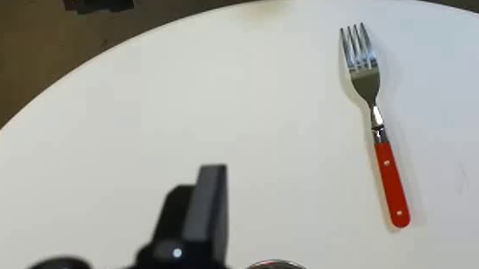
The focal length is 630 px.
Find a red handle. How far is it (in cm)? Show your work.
Pixel: (389, 171)
Opposite edges: (381, 143), (402, 227)
Span in the image = √((402 - 381)² + (227 - 143)²) = 87 px
True span ≈ 8.4 cm
Distance from the camera = focal length × true span / span in the image = 630 × 8.4 / 87 = 60.8 cm
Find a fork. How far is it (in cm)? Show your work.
Pixel: (363, 67)
Opposite edges: (352, 26), (402, 227)
Span in the image = √((402 - 352)² + (227 - 26)²) = 207 px
True span ≈ 19.2 cm
Distance from the camera = focal length × true span / span in the image = 630 × 19.2 / 207 = 58.4 cm
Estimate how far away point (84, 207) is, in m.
0.611
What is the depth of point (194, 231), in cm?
12.6
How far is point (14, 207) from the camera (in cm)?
61.7
